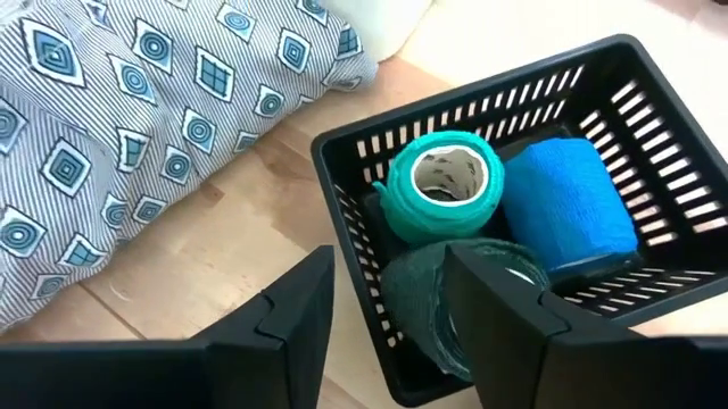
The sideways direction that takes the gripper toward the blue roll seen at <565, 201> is right.
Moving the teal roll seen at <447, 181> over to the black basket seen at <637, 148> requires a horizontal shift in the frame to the right.
